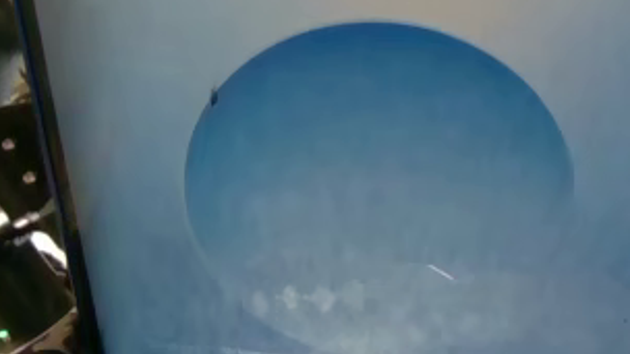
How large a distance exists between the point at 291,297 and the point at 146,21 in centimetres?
3.8

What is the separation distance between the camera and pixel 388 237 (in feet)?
0.266

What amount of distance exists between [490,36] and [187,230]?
1.67 inches

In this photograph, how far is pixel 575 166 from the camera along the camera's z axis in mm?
74

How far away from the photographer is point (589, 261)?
79mm

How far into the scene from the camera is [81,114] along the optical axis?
0.257ft

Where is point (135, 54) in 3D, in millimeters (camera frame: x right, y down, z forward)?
(-19, -13, 74)

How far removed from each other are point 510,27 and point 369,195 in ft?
0.082

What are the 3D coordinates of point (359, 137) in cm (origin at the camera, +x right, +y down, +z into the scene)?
(0.5, -0.4, 7.5)

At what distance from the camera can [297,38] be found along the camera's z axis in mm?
71

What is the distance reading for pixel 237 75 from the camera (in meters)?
0.074

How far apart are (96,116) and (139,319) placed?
0.029 meters

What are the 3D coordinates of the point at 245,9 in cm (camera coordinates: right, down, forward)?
(-0.7, -1.7, 7.0)

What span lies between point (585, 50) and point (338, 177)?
0.100ft

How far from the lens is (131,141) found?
0.079m

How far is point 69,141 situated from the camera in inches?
3.16

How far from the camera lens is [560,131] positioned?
72mm

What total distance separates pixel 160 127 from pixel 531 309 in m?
0.050
